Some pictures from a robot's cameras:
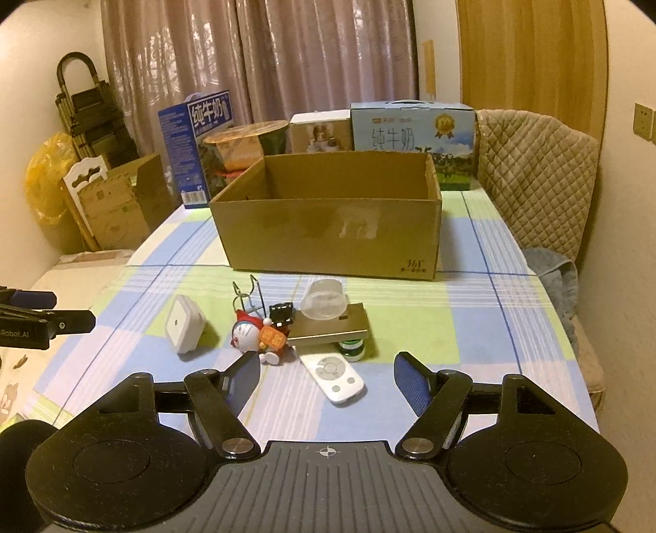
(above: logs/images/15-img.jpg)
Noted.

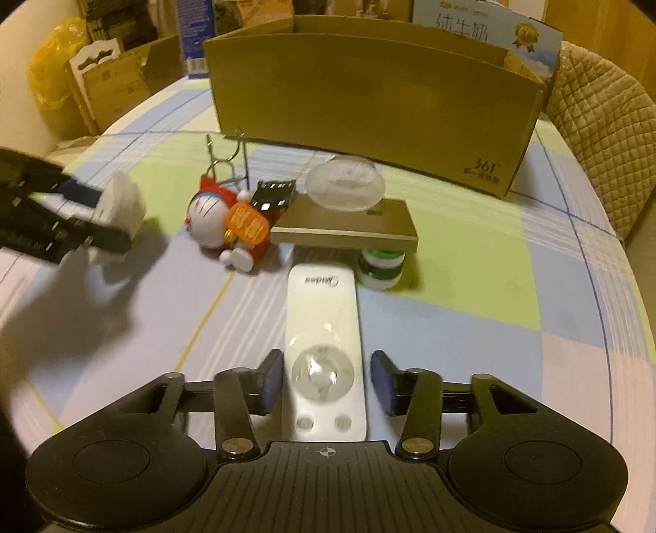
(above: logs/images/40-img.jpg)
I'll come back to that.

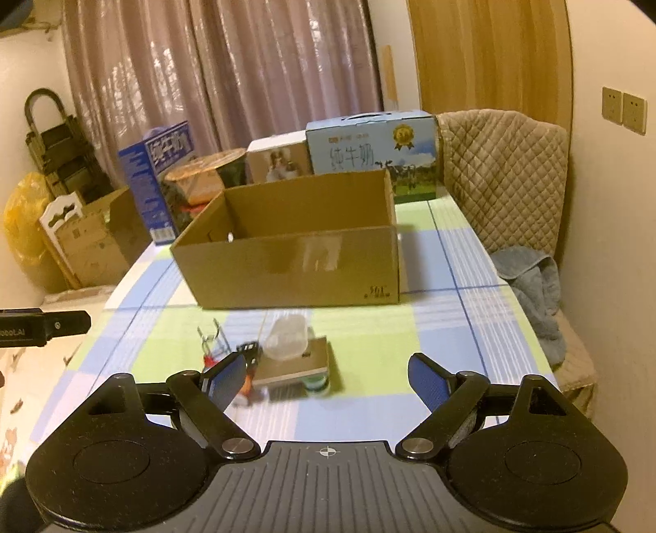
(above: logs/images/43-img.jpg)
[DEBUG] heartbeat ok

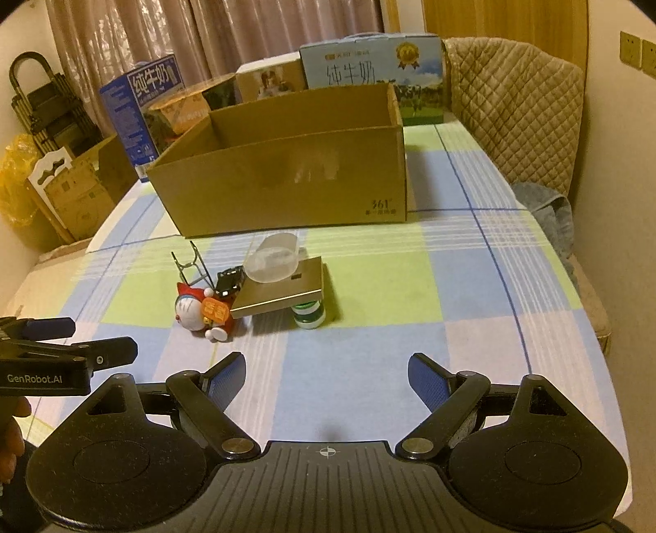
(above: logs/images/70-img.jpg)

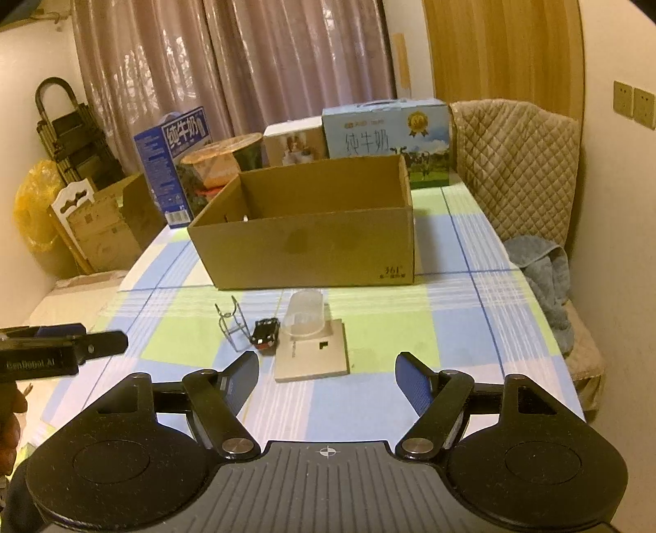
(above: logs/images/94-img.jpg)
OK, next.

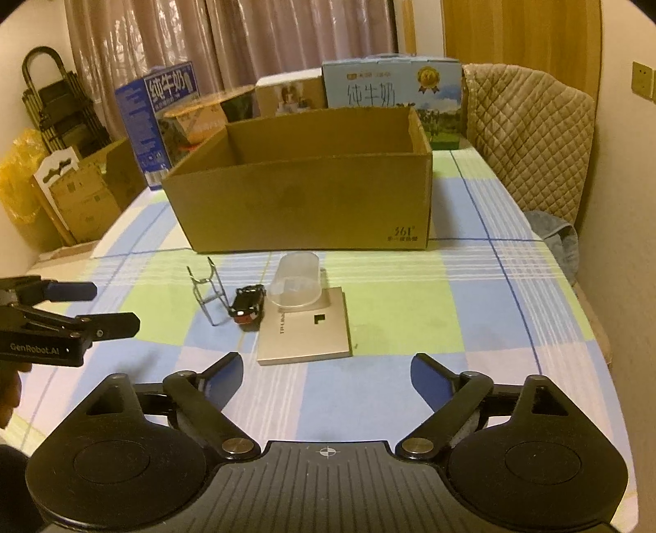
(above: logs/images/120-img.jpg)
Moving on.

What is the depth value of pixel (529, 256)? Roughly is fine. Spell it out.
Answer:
thirteen inches
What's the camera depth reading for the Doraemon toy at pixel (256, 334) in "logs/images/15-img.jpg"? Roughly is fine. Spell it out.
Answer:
thirteen inches
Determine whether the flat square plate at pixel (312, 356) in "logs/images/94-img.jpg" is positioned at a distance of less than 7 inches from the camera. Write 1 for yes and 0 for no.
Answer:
0
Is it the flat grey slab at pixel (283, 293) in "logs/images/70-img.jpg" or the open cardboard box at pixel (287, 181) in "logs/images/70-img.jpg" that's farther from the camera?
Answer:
the open cardboard box
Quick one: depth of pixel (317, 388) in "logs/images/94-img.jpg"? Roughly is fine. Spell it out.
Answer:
thirteen inches
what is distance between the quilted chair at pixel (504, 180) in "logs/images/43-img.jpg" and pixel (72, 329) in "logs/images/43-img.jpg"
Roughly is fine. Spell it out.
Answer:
thirty-five inches
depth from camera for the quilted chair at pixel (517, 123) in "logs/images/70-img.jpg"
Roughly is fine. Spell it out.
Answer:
twenty-three inches
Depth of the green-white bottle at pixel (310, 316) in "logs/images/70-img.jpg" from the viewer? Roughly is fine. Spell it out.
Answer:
eleven inches
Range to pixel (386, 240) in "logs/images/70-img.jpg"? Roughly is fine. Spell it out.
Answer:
fourteen inches
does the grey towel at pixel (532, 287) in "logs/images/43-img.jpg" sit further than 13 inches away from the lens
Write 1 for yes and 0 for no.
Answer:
1
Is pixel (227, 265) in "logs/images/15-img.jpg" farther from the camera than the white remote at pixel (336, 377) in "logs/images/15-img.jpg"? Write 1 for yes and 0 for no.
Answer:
1
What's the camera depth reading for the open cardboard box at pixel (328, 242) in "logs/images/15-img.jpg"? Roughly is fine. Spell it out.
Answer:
seventeen inches
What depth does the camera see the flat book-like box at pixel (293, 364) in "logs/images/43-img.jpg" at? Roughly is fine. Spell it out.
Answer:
thirteen inches
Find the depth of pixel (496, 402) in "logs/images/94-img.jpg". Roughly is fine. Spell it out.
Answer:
three inches
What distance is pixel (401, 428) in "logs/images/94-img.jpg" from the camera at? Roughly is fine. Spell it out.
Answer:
eleven inches
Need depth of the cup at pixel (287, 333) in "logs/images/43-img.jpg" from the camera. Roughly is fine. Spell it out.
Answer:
fifteen inches
